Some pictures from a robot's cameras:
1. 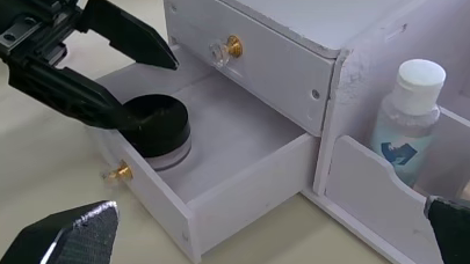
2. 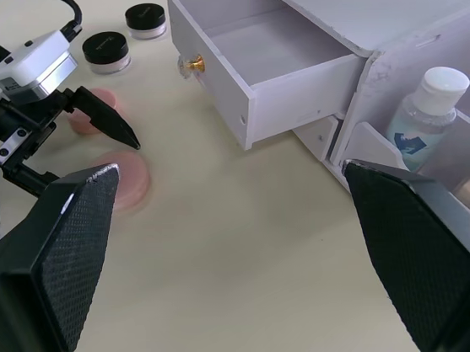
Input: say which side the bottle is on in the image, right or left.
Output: right
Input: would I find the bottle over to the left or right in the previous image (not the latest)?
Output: right
